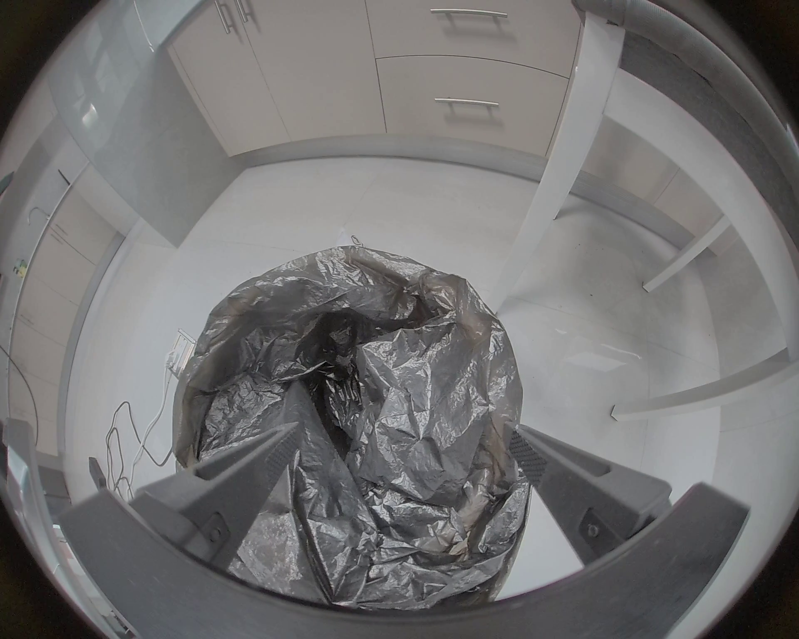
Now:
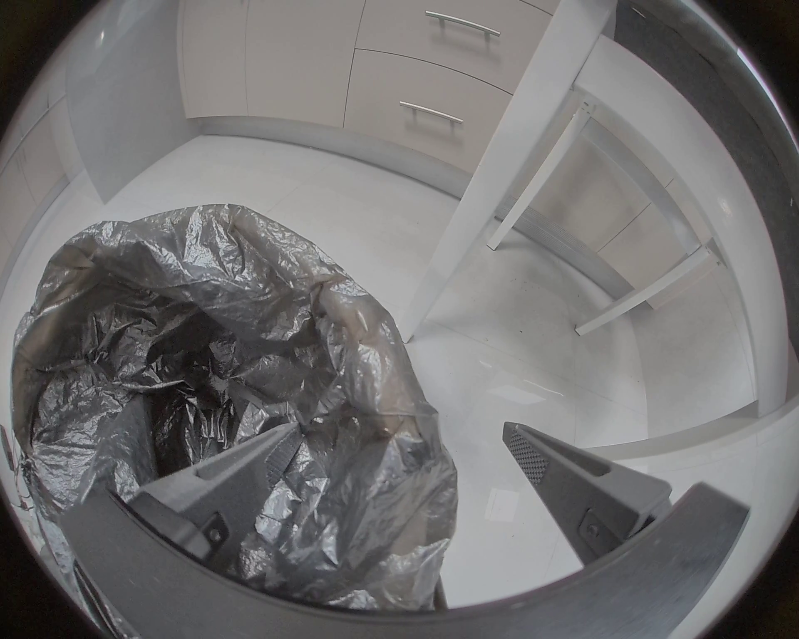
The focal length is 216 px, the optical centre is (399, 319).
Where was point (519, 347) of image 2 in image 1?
[591, 310]
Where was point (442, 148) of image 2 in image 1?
[485, 132]
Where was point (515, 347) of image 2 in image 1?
[588, 310]
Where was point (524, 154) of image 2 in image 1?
[573, 171]
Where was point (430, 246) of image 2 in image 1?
[496, 227]
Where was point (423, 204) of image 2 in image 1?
[479, 188]
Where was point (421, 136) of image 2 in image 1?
[462, 125]
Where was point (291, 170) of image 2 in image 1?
[350, 182]
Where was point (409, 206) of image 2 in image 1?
[467, 192]
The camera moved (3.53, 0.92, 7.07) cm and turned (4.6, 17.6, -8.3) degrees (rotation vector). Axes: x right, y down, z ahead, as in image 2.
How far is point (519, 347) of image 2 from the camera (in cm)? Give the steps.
In image 1: (591, 310)
Lens distortion: too large to triangulate
Depth ~ 40.9 cm
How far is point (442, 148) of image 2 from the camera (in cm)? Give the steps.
In image 1: (485, 132)
Lens distortion: too large to triangulate
Depth ~ 45.7 cm
